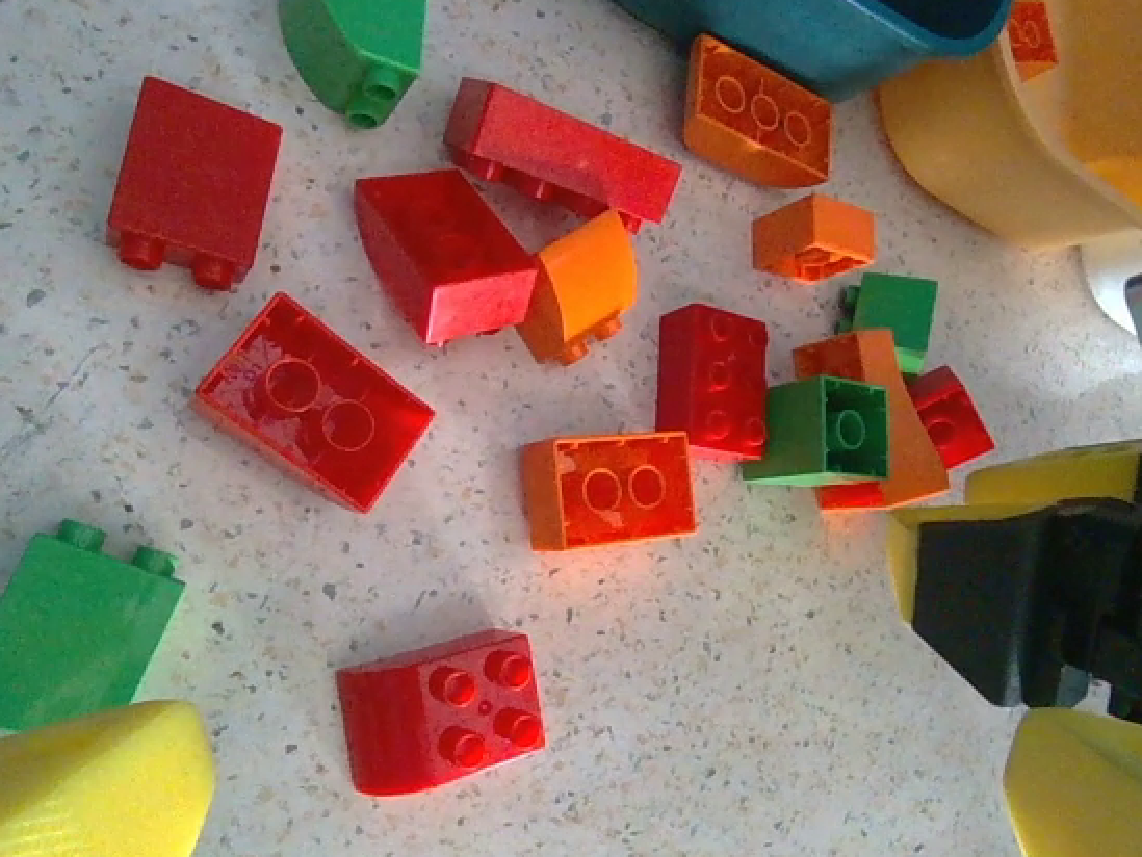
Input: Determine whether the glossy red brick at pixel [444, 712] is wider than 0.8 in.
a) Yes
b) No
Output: a)
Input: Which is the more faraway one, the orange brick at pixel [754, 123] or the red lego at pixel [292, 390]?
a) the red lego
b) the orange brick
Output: b)
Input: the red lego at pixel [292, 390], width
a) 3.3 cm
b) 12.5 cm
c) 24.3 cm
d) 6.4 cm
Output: a)
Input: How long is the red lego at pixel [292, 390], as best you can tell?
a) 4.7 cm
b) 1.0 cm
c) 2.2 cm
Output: a)
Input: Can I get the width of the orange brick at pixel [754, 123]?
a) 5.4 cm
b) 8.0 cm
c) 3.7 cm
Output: c)
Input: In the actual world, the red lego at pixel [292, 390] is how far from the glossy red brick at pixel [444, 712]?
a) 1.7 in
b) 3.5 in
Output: b)
